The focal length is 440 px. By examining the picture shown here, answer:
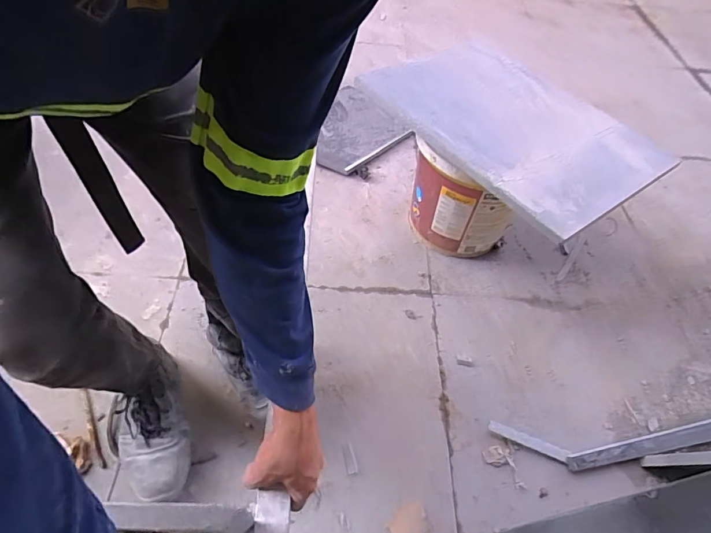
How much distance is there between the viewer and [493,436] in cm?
87.1

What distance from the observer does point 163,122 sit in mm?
441

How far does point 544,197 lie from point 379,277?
0.45m

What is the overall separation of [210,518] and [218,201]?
0.958 feet

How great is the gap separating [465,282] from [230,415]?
2.083 feet

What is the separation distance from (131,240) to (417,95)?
69.0 cm

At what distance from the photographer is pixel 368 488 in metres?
0.80

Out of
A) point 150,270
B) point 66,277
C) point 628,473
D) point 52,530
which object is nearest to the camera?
point 52,530

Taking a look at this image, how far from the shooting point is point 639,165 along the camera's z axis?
0.88 meters

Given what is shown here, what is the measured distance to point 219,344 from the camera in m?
0.75

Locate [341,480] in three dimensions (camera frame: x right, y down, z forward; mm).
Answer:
(-25, 395, 809)

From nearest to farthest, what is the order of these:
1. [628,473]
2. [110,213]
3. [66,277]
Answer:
1. [66,277]
2. [110,213]
3. [628,473]

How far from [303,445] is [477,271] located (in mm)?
798

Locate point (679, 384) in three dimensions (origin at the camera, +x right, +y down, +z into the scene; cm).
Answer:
(72.2, 26.3, 97.5)

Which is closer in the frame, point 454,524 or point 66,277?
point 66,277

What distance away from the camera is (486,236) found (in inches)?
43.62

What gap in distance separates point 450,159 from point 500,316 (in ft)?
1.37

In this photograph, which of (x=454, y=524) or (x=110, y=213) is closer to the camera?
(x=110, y=213)

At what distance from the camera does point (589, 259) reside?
120.0 cm

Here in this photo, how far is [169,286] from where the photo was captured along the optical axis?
3.416 feet

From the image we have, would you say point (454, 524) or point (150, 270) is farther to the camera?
point (150, 270)

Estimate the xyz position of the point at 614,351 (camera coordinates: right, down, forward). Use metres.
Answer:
(0.600, 0.197, 1.013)

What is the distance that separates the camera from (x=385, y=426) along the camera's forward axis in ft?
2.86
